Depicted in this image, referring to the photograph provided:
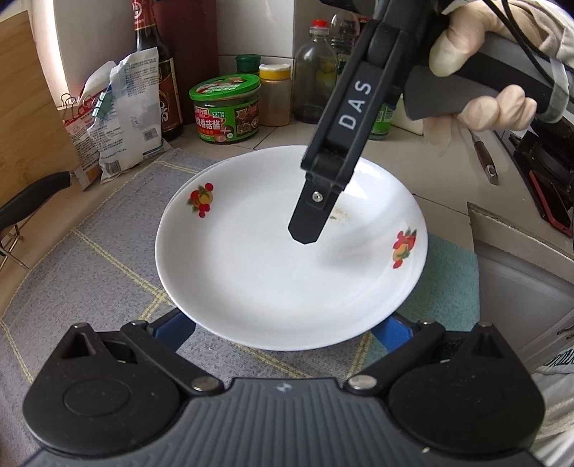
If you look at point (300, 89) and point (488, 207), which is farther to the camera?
point (300, 89)

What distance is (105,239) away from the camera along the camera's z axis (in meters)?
0.23

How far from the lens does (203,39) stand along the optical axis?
33.0 centimetres

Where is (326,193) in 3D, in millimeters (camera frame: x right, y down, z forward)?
(19, -22, 121)

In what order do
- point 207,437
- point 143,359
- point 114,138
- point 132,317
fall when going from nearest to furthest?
point 207,437
point 143,359
point 132,317
point 114,138

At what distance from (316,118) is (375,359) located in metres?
0.36

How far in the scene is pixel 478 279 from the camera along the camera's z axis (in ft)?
0.69

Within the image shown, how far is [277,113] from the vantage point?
379 millimetres

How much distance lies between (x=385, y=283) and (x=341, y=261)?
37 millimetres

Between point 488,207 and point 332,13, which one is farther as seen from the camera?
point 332,13

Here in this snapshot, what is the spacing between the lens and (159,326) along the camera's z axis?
0.328 feet

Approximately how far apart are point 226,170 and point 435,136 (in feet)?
0.52

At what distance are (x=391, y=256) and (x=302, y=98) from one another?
326 millimetres

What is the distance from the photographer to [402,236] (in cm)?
15.8

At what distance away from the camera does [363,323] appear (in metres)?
0.12

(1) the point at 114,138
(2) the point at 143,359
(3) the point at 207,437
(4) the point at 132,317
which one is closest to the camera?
(3) the point at 207,437

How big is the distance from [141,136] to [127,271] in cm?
19.3

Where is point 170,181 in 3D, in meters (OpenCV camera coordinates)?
(-0.134, -0.071, 0.292)

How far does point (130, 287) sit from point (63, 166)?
0.18 metres

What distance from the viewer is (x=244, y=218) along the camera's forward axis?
0.663 feet

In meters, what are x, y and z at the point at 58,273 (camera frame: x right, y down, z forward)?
(-0.232, 0.032, 0.200)

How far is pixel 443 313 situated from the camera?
0.617ft

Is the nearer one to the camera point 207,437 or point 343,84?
point 207,437
